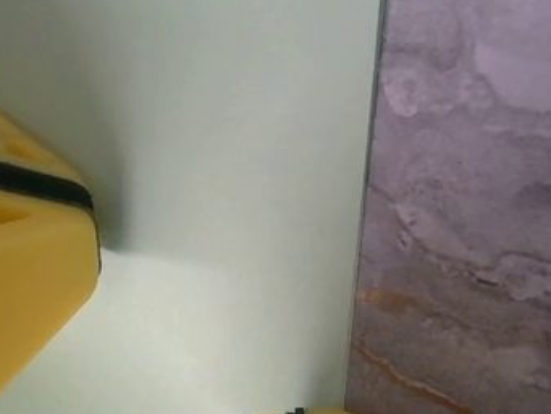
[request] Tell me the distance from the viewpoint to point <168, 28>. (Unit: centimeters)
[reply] 9.3 cm
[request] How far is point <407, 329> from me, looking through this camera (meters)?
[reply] 0.083 m
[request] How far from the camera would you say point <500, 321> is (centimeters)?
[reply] 7.6 cm
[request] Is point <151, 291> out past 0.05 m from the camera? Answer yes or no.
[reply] Yes
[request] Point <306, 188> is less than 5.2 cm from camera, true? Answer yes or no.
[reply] No
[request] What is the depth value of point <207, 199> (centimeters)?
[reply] 9.6 cm
